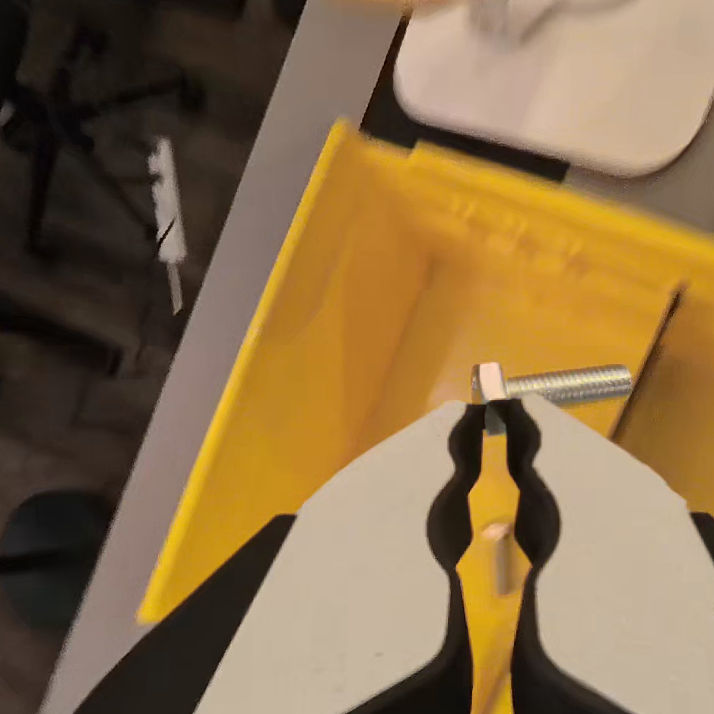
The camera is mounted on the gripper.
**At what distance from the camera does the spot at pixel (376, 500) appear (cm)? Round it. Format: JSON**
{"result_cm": 10}

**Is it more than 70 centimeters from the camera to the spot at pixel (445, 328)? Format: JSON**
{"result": false}

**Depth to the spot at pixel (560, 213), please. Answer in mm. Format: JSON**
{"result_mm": 220}

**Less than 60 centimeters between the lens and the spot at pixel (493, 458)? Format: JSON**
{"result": true}

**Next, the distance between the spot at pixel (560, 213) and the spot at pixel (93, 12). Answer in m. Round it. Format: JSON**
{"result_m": 2.29}

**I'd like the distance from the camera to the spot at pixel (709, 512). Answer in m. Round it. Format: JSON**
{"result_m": 0.25}

